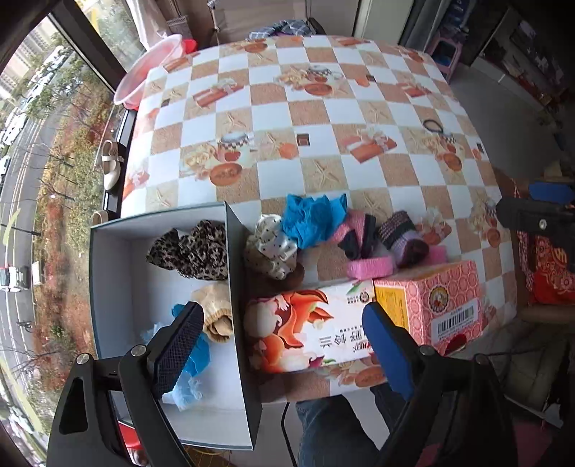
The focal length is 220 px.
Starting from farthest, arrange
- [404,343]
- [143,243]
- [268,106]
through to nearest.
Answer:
[268,106] > [143,243] > [404,343]

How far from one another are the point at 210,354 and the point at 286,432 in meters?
0.917

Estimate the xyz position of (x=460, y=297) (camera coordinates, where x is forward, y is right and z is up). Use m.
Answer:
(0.141, 0.155, -0.046)

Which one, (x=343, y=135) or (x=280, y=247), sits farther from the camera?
(x=343, y=135)

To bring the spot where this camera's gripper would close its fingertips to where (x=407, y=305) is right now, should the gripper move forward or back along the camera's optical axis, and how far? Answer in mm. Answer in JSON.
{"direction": "forward", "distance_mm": 34}

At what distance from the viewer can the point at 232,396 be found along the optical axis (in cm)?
26.9

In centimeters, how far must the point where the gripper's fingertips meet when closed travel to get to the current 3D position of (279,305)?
10.6

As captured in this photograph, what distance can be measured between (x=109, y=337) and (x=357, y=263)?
0.346m

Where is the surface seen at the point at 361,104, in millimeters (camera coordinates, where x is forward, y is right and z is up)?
(337, 150, 266)

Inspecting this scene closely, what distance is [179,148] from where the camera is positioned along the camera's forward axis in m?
0.335

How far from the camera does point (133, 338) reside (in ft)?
0.904

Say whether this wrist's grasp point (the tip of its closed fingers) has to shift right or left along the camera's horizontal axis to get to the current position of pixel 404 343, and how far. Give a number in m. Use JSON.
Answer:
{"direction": "right", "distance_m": 0.049}

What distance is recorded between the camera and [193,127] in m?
0.340

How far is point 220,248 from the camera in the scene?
0.274m

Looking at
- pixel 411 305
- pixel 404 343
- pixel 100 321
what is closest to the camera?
pixel 404 343

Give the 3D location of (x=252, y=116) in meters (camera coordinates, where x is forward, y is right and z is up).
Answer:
(0.339, -0.053, 0.227)

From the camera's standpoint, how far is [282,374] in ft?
0.906

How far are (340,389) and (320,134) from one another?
1.320ft

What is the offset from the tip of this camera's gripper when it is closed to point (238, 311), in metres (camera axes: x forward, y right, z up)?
(0.089, -0.045, -0.034)

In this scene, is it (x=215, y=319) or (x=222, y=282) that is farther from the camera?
(x=222, y=282)

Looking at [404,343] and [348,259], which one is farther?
[348,259]

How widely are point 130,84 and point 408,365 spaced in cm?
124.4

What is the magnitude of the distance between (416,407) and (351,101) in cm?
44.5

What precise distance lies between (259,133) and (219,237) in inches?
7.45

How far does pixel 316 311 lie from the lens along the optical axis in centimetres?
22.9

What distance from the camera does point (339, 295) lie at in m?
0.232

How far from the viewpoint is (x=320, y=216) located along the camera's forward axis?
0.789 ft
